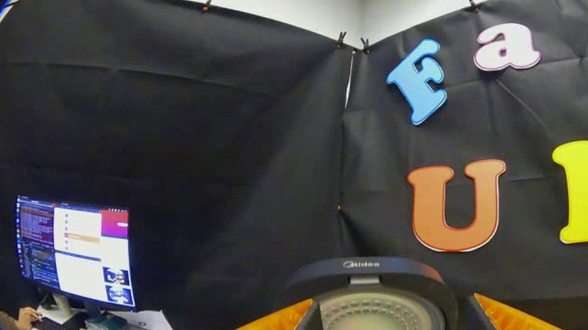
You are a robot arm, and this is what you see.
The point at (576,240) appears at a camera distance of 41.3 cm.
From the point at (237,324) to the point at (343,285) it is 81.2 cm.
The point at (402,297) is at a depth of 27.2 cm.
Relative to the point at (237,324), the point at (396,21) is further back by 45.6 cm.
